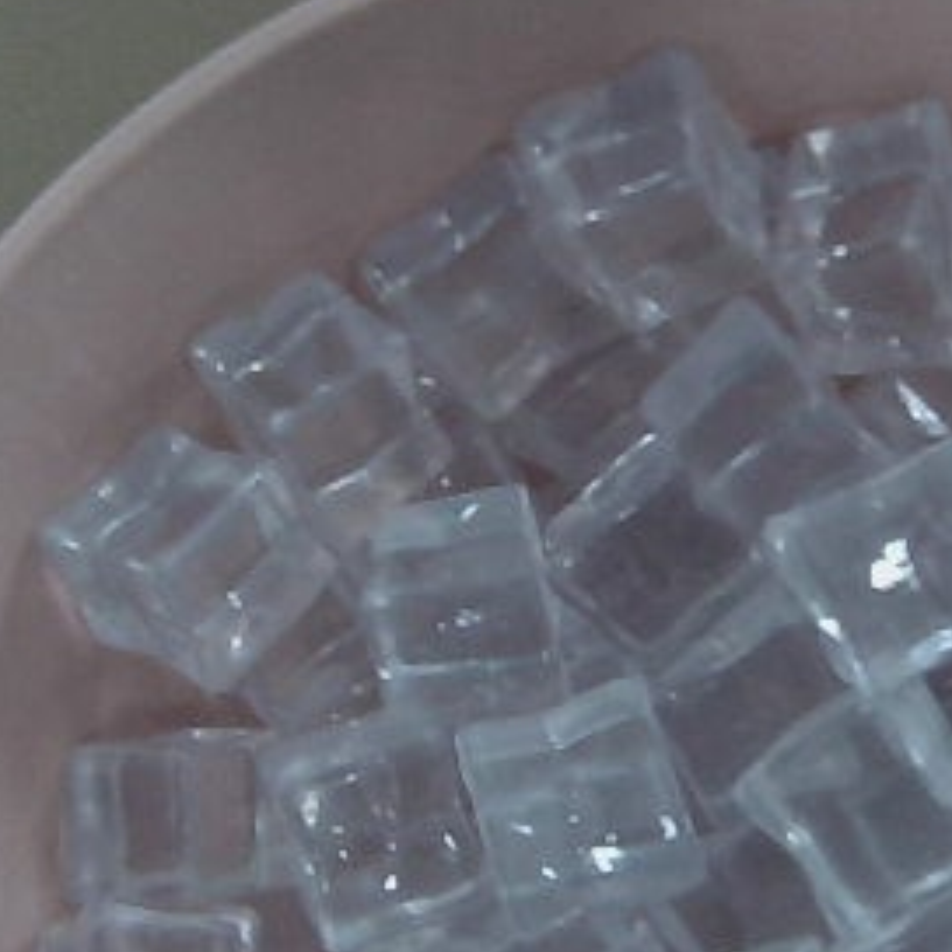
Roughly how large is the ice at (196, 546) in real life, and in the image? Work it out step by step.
Actual span ≈ 2.8 cm
Endpoints: (103, 640), (273, 469)
Span in pixels = √((273 - 103)² + (640 - 469)²) = 241 px
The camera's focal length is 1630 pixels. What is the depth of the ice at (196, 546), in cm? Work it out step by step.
Distance = focal length · actual span / span in pixels = 1630 · 2.8 / 241 = 18.9 cm
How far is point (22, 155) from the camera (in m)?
0.262
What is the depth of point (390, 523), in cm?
19.2
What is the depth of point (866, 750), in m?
0.188
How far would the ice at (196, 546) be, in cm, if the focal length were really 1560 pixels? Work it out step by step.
Distance = focal length · actual span / span in pixels = 1560 · 2.8 / 241 = 18.1 cm
